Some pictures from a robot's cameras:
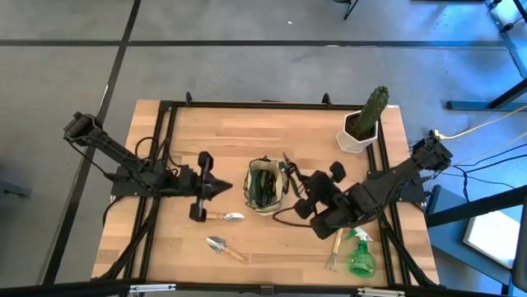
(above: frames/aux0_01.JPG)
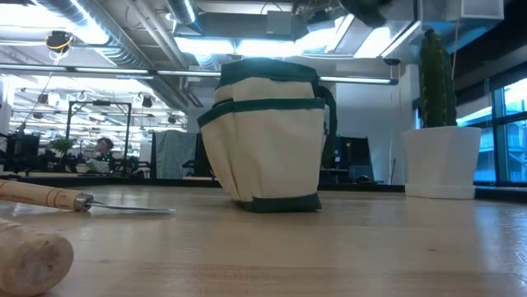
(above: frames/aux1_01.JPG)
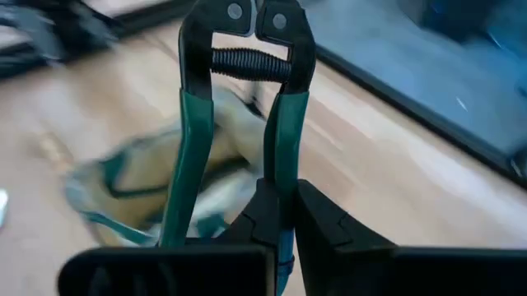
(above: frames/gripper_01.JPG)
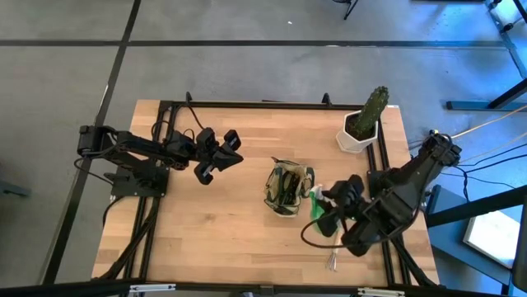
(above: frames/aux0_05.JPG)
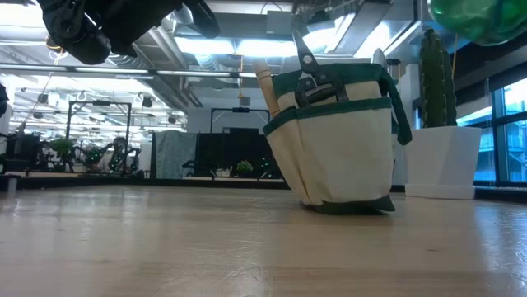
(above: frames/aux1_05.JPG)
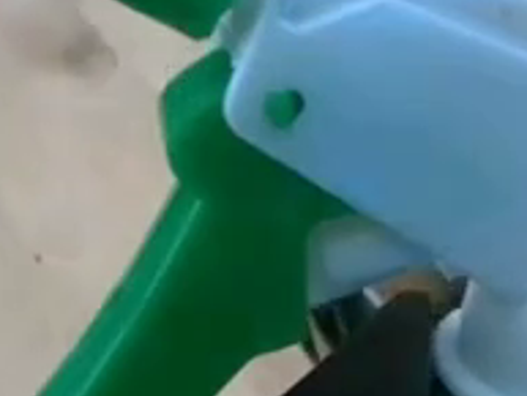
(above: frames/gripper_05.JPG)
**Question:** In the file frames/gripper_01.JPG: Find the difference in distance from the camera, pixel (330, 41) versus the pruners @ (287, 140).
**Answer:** Roughly 2.087 meters farther from the camera.

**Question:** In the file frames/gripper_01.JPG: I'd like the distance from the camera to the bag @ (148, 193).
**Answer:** It's roughly 0.338 meters from the lens.

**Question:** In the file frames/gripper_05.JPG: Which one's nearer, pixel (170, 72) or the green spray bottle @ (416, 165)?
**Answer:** the green spray bottle @ (416, 165)

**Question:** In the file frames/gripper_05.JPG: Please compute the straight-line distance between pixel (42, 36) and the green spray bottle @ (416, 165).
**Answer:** They're about 0.478 meters apart.

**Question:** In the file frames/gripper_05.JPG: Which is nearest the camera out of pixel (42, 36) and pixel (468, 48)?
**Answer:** Pixel (468, 48), by the look of it.

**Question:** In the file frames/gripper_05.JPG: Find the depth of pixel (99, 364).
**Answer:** Depth: 0.113 meters.

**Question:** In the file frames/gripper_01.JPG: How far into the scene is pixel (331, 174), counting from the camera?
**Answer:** I'd say 0.405 meters.

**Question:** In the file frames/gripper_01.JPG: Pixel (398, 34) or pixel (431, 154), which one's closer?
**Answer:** That would be pixel (431, 154).

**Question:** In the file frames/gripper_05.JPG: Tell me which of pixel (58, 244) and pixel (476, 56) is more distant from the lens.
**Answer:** Pixel (58, 244) is the farther one.

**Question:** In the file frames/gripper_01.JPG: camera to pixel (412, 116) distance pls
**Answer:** Looks like 0.493 meters.

